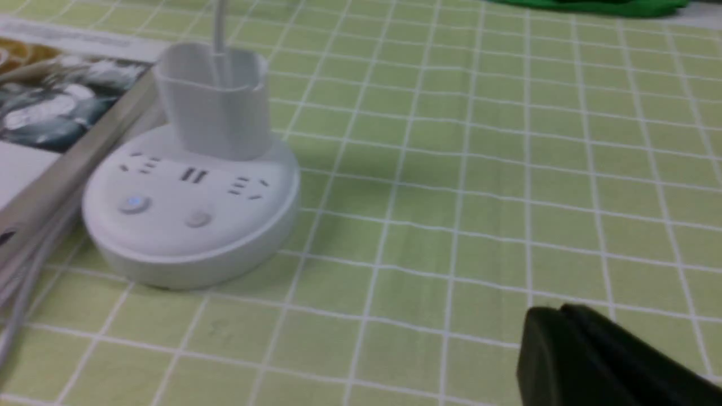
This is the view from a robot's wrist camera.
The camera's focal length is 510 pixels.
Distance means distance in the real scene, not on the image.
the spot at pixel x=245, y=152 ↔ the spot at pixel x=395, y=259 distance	12.2 cm
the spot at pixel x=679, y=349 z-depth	30.7 cm
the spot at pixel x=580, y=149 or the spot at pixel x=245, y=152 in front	the spot at pixel x=245, y=152
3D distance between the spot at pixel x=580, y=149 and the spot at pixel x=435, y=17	22.4 cm
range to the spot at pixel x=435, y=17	55.3 cm
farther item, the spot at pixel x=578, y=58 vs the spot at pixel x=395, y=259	the spot at pixel x=578, y=58
